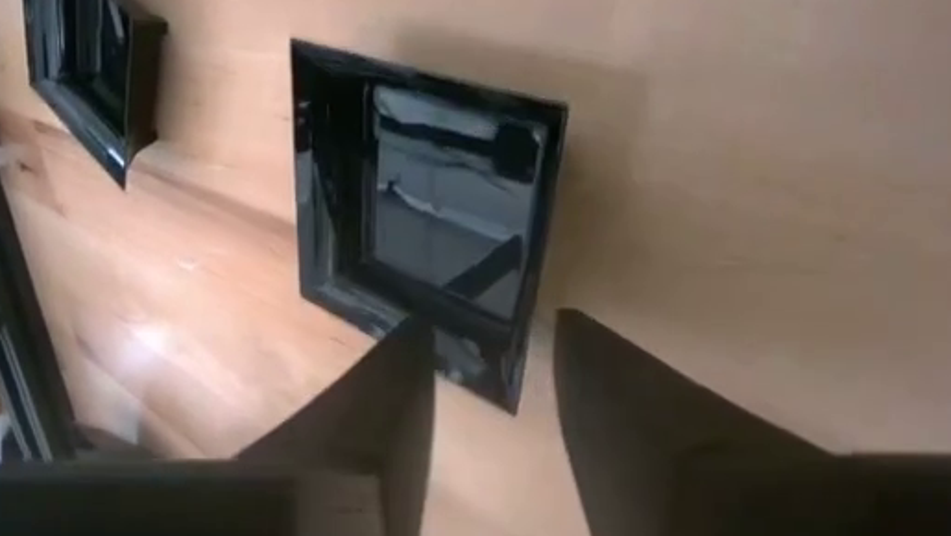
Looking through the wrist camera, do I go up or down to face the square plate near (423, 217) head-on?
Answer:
up
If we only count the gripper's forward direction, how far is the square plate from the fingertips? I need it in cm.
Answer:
2.0 cm
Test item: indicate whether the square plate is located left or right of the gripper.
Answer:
left
